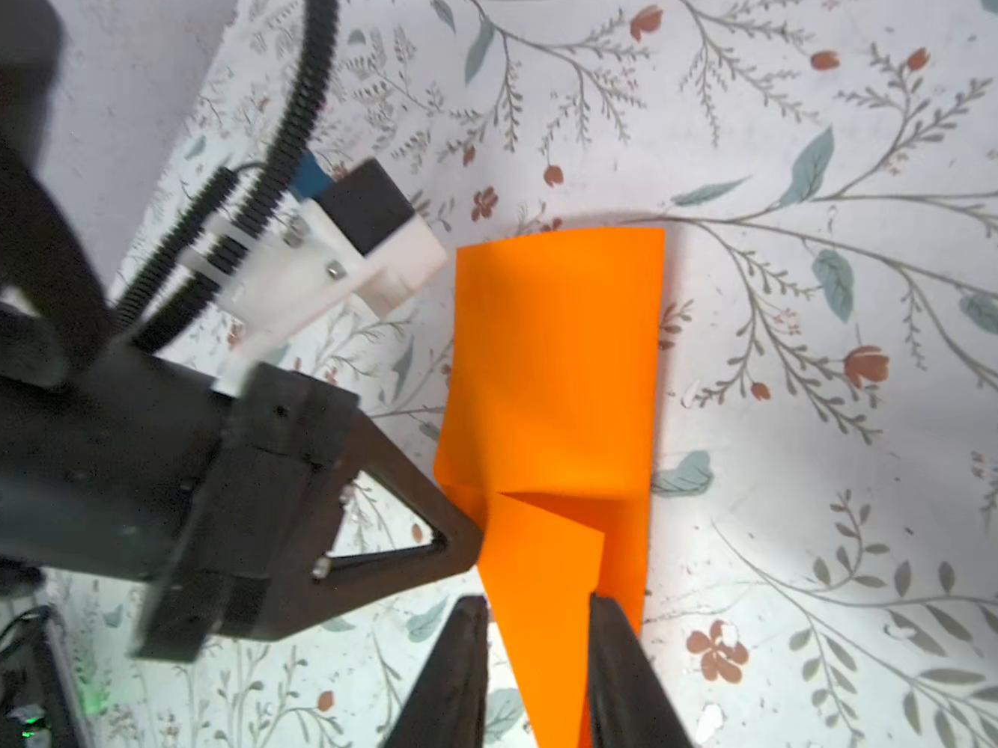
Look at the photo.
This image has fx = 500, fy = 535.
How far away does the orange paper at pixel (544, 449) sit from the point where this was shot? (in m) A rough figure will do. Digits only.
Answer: 0.20
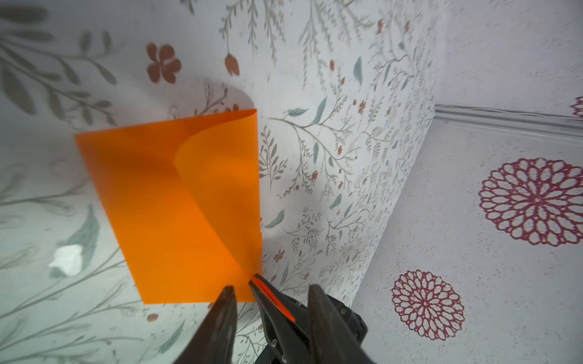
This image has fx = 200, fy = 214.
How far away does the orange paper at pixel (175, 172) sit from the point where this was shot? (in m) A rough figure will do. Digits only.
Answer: 0.12
